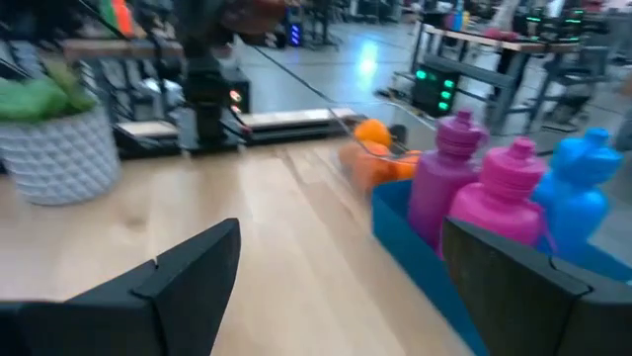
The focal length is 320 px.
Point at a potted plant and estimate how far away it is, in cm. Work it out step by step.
Position in the image: (57, 147)
Opposite edges: (32, 79), (77, 201)
Size in the image = √((77 − 32)² + (201 − 79)²) = 130 px
Physical size ≈ 17.5 cm
Depth = focal length × physical size ÷ size in the image = 320 × 17.5 ÷ 130 = 43.1 cm
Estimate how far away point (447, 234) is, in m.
0.103
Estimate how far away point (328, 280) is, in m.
0.377
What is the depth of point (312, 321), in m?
0.329
